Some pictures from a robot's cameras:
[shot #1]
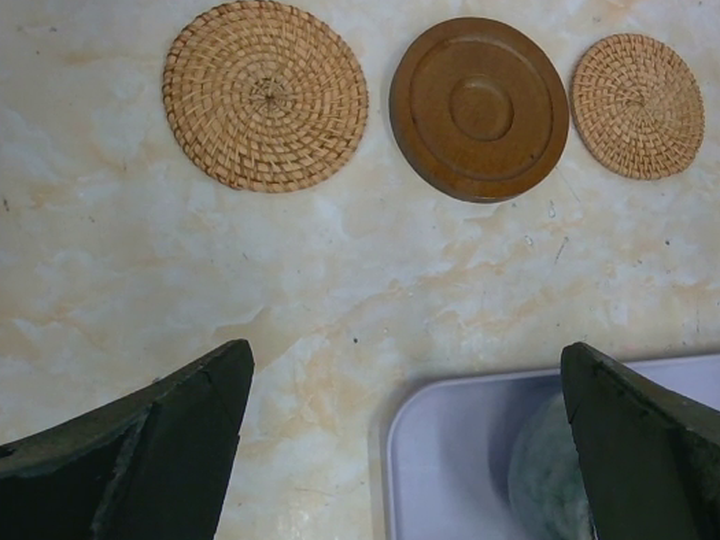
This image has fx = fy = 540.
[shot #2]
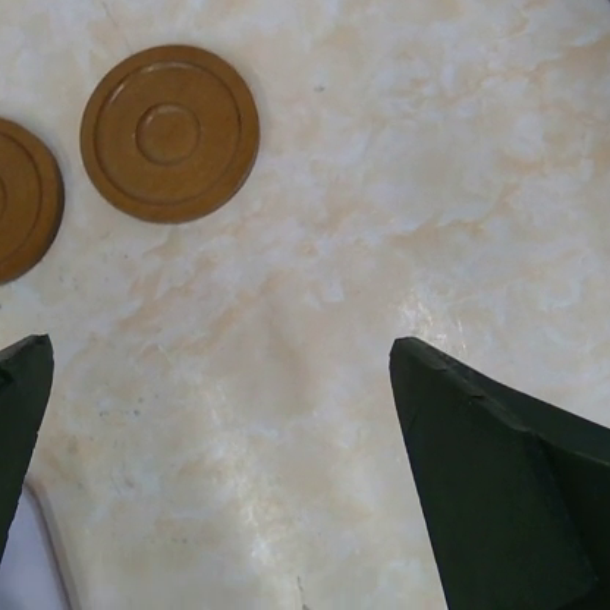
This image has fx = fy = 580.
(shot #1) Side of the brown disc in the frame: right.
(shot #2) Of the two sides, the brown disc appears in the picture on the left.
